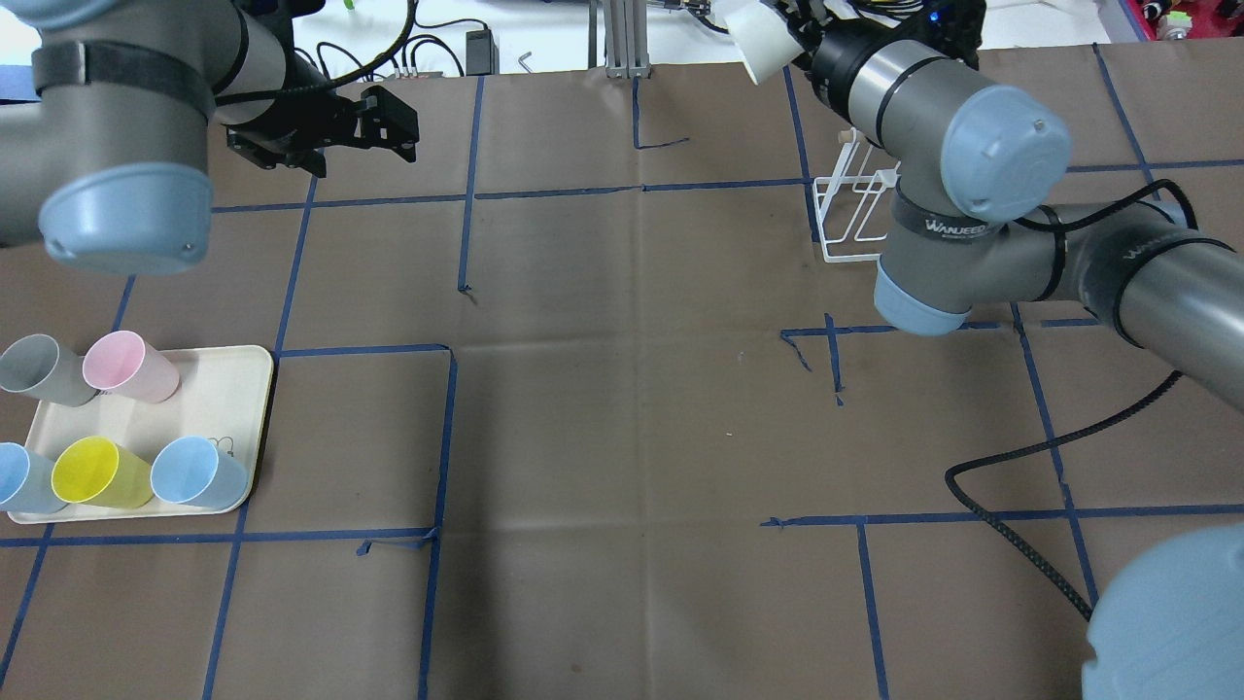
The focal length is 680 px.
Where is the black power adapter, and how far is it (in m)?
(482, 56), 1.193 m
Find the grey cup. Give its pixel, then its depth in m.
(34, 366), 0.861 m
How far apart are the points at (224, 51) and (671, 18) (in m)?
0.966
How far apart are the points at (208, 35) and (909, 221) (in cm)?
47.3
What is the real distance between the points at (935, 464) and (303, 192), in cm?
94.8
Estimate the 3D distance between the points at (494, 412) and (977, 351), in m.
0.613
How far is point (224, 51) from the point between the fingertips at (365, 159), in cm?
22.8
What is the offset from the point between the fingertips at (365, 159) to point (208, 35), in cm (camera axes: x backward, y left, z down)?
24.3, 0.1, -0.6
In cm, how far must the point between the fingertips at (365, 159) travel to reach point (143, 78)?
29.3
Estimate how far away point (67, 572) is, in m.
0.802
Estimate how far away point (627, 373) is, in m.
0.867
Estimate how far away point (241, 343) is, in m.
0.908
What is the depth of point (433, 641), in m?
0.746
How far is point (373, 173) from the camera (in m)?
1.027
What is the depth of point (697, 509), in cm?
79.2
